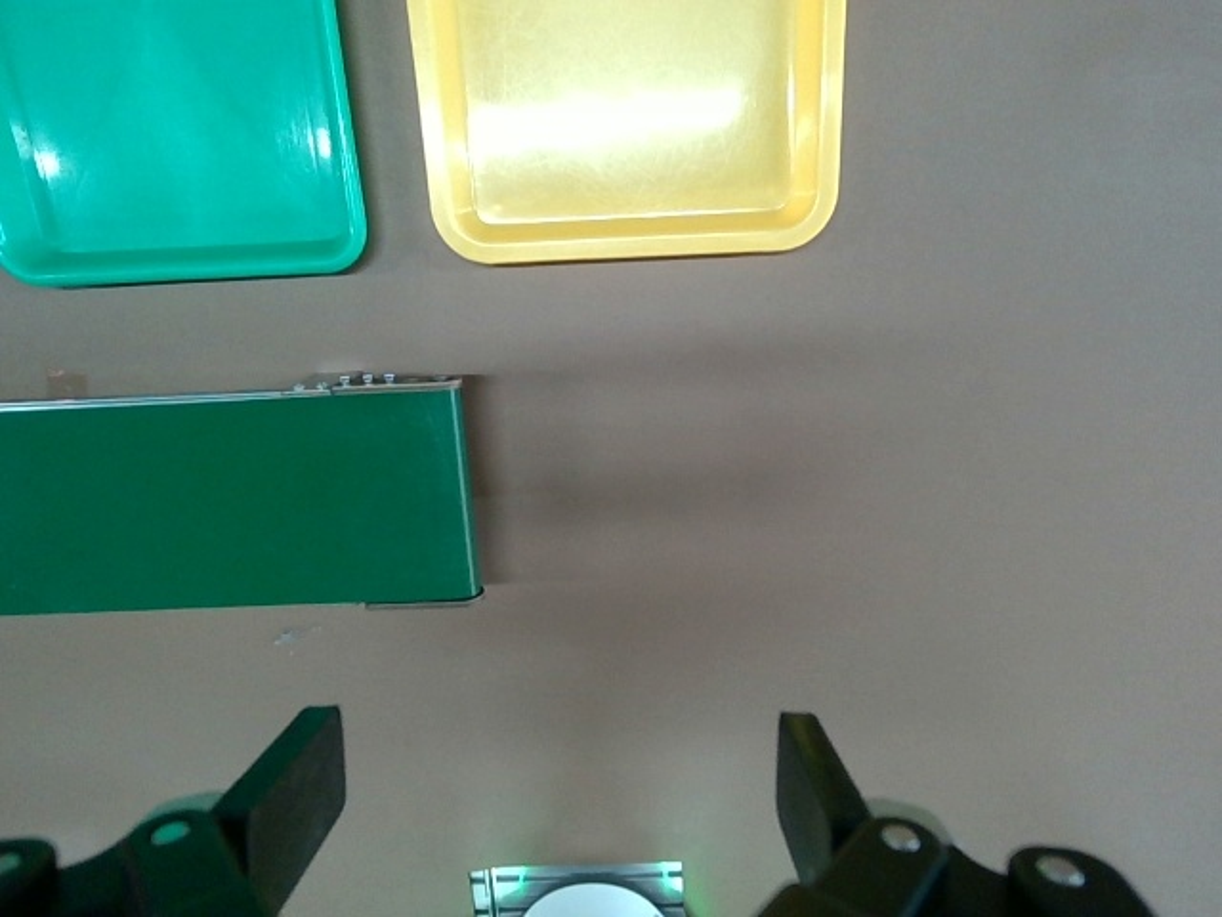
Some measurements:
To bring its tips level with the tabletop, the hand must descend 398 millimeters.
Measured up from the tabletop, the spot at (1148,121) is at 0 millimeters.
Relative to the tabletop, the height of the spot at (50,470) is 71 millimeters.
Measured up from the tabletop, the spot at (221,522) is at 71 millimeters.
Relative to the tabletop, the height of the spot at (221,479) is 71 millimeters.
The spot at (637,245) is 23 millimeters above the tabletop.
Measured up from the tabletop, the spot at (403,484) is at 68 millimeters.
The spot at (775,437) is 0 millimeters above the tabletop.
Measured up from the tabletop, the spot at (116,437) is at 71 millimeters.
